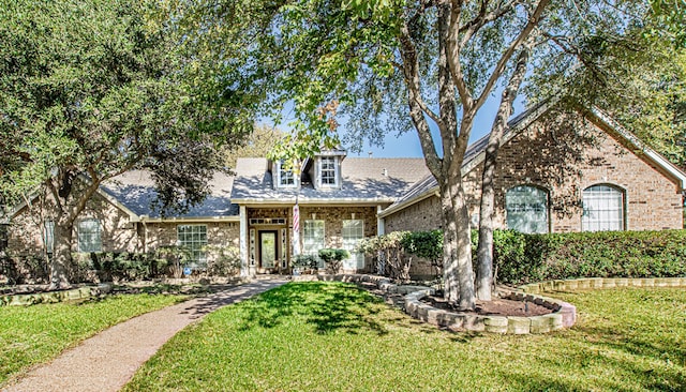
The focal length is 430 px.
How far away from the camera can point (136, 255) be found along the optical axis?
1700 cm

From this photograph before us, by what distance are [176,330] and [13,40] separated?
7951 millimetres

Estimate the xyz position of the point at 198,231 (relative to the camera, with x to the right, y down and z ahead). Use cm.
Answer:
(-610, 152, 1831)

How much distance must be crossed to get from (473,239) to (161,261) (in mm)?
12183

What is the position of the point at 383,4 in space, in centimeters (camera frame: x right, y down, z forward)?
(41, -197, 445)

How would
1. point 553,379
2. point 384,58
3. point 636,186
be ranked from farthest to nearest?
point 636,186
point 384,58
point 553,379

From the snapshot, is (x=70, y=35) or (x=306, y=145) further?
(x=70, y=35)

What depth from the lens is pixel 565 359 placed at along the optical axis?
5.21m

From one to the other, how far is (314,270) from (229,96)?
11.9 metres

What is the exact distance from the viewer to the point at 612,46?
857 centimetres

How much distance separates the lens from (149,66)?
37.0 ft

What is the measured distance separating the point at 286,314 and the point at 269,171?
43.0 ft

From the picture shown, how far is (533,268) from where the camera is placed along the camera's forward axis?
36.5 ft

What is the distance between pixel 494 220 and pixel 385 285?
12.3 ft

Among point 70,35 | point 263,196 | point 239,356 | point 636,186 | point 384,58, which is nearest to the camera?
point 239,356

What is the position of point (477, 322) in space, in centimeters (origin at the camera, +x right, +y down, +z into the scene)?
(210, 198, 676)

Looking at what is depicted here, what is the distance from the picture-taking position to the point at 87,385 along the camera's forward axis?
15.9 feet

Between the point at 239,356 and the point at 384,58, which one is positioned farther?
the point at 384,58

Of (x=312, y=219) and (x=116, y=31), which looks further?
(x=312, y=219)

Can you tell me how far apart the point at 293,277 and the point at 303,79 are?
440 inches

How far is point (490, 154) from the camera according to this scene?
29.3 feet

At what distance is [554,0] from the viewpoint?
924cm

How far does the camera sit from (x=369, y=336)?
21.2ft
